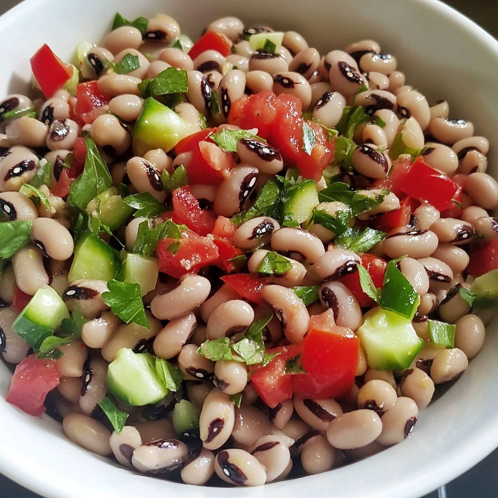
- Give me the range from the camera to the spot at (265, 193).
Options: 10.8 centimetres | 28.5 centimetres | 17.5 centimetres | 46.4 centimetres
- 17.5 centimetres
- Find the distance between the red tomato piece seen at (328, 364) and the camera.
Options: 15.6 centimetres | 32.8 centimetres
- 15.6 centimetres
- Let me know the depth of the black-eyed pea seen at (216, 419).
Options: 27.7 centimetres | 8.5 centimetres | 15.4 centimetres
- 15.4 centimetres
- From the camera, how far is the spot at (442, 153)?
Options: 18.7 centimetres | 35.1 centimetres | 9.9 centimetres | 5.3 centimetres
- 18.7 centimetres
